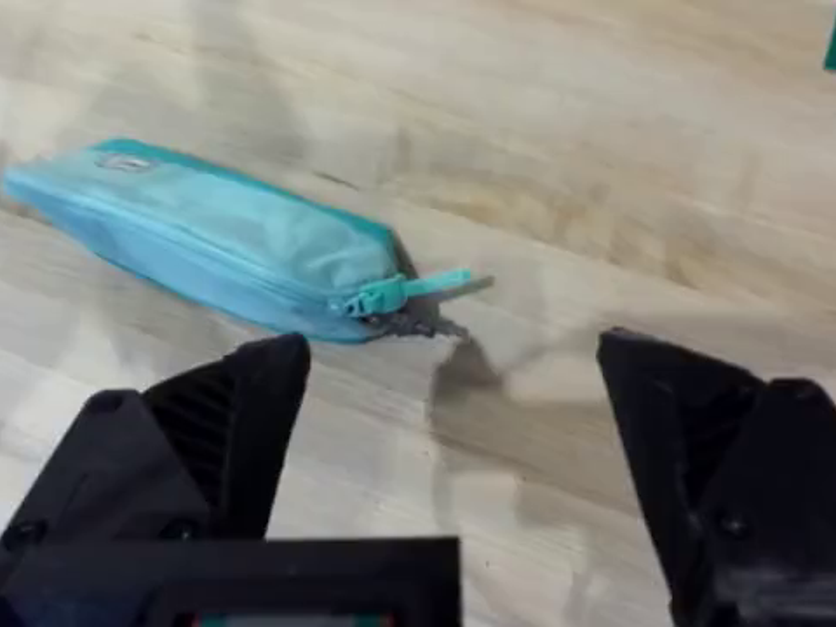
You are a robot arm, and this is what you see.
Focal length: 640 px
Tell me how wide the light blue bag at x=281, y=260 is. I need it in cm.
8.0 cm

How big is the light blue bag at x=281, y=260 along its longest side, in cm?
22.5 cm

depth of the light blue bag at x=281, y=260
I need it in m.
0.327 m

